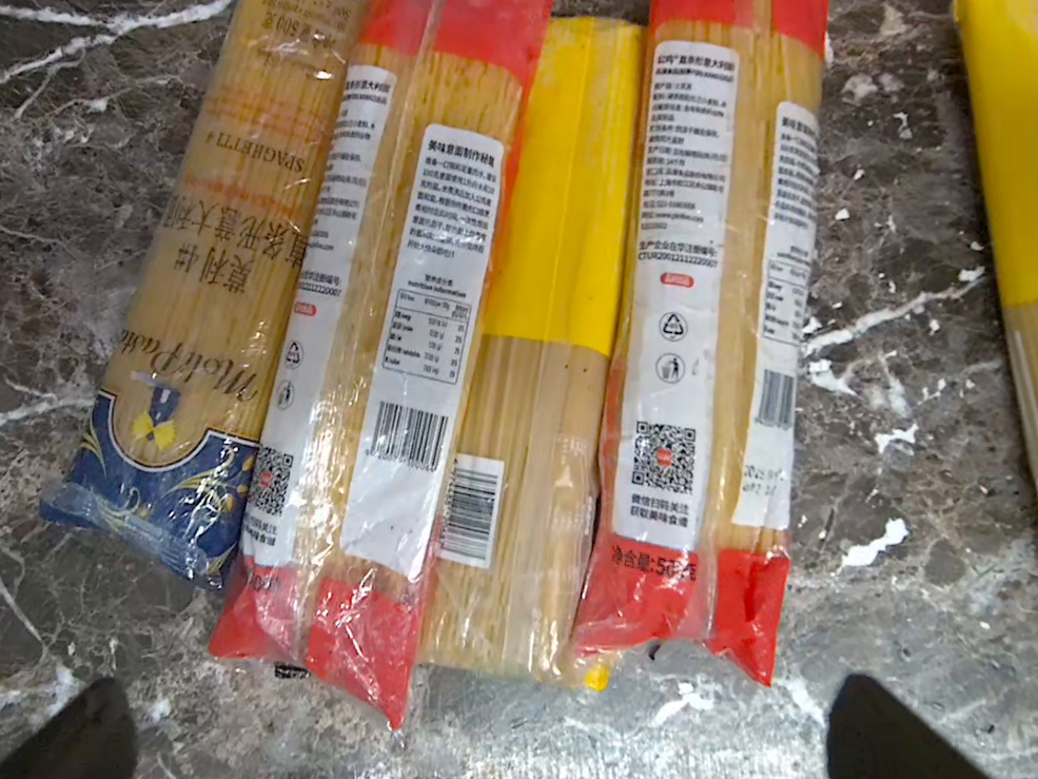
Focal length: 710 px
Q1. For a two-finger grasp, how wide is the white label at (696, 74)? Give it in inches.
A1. 1.3 inches

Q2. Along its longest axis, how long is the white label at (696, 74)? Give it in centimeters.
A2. 18.9 centimeters

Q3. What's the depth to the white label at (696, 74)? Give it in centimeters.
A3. 29.3 centimeters

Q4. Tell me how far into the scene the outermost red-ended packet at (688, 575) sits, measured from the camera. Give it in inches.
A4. 10.2 inches

